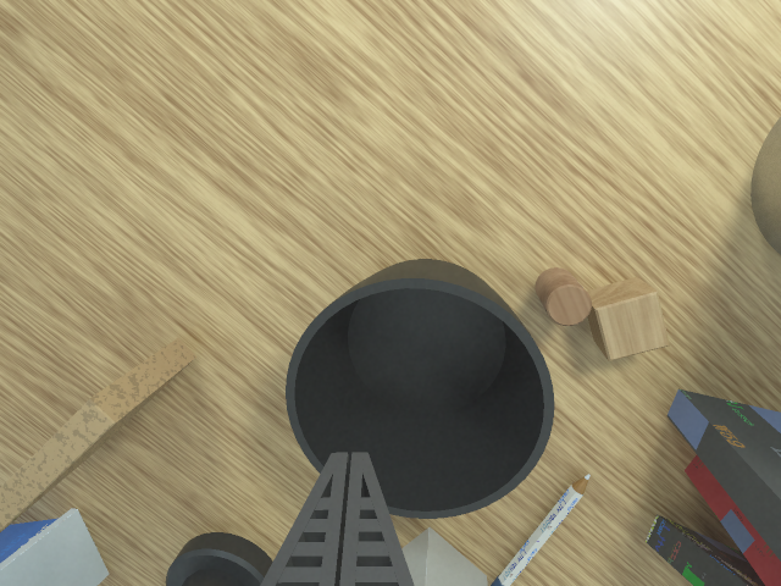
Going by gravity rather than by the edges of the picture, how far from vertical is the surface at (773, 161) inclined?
3°
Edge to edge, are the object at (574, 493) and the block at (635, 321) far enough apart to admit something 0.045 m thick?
Yes
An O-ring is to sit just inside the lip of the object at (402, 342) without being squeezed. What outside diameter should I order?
0.121 m
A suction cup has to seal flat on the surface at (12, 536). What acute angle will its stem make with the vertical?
90°
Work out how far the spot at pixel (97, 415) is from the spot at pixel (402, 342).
0.177 m
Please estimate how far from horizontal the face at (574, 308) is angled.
0°
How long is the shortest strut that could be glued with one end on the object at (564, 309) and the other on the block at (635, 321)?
0.004 m
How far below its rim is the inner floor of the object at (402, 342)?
0.081 m
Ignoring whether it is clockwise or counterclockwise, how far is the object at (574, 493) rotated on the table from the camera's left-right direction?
63°
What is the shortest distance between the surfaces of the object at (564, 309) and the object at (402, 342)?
0.015 m
